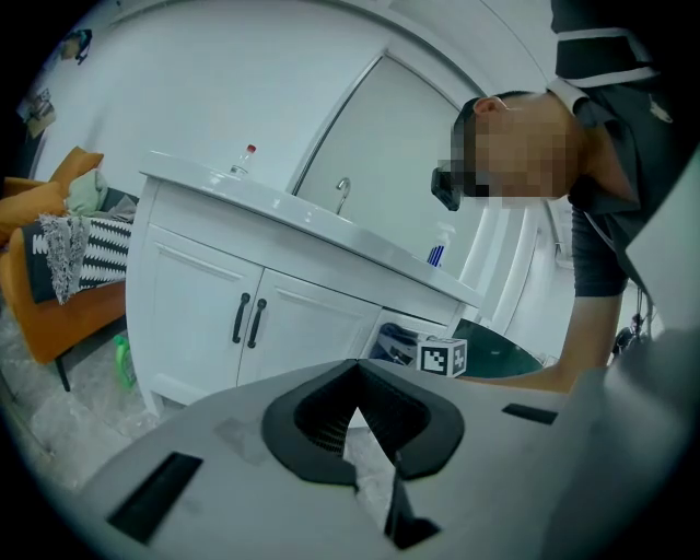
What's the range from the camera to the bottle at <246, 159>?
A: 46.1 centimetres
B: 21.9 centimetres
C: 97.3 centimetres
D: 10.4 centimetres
A
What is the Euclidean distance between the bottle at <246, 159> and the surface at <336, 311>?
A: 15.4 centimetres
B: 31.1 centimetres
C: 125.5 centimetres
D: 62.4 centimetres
D
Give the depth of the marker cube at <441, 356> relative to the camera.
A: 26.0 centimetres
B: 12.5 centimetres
A
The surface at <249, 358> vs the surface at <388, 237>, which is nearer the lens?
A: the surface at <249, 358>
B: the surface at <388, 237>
A
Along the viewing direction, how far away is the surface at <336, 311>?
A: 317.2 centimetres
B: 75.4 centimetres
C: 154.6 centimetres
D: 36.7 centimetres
D
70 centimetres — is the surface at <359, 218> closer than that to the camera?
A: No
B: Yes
A
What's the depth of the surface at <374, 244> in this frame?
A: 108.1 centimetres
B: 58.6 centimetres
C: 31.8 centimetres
C
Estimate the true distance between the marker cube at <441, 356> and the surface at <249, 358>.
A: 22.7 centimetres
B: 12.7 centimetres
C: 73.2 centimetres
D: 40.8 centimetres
D
